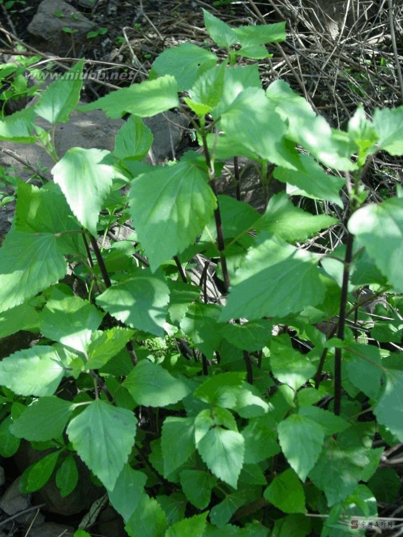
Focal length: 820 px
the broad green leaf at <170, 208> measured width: 0.07 metres
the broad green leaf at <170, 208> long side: 0.10 metres
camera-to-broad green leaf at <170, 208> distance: 0.67 metres
